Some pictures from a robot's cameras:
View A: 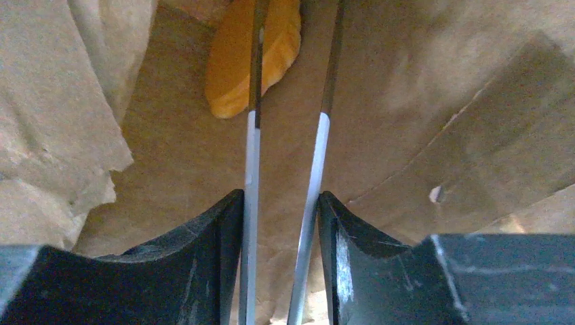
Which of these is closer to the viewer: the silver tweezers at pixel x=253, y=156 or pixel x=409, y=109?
silver tweezers at pixel x=253, y=156

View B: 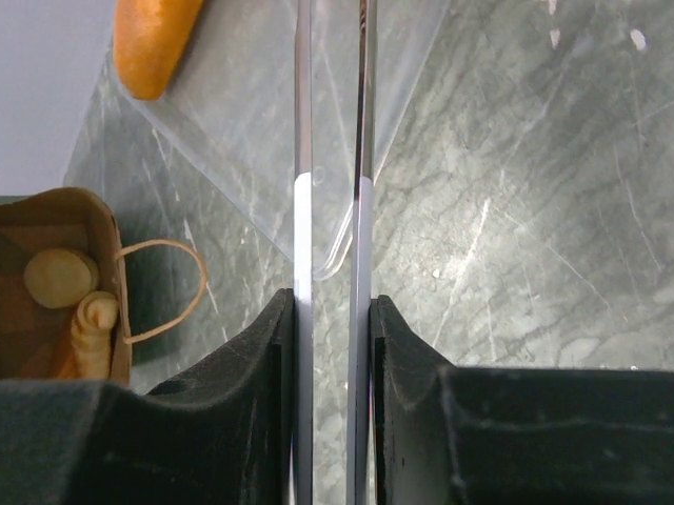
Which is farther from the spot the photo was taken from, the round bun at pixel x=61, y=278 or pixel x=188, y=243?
round bun at pixel x=61, y=278

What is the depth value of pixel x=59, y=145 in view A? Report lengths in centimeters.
8.5

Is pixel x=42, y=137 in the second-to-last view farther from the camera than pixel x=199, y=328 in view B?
No

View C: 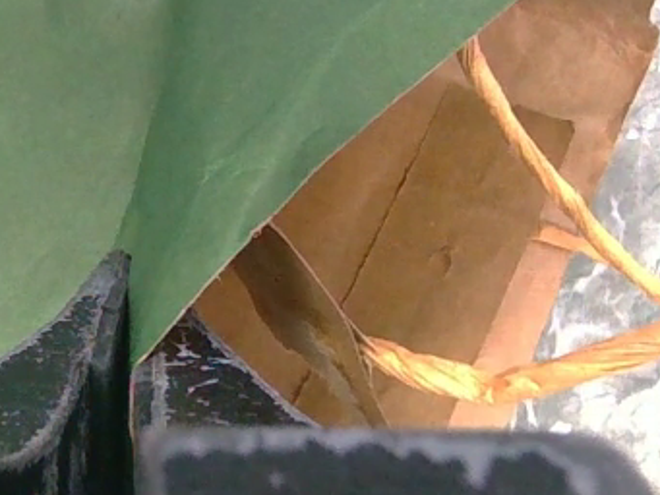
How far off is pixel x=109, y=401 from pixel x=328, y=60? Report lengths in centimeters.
6.1

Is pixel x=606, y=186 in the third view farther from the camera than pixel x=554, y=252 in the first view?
Yes

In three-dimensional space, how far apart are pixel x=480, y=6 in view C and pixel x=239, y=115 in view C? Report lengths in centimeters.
3.8

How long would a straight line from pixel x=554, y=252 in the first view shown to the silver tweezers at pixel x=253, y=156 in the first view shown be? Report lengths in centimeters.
11.8

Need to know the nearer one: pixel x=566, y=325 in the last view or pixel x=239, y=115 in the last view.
pixel x=239, y=115 in the last view

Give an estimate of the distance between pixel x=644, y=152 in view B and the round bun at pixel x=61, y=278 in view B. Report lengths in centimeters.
54.0

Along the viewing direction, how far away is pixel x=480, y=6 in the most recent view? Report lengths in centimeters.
12.3

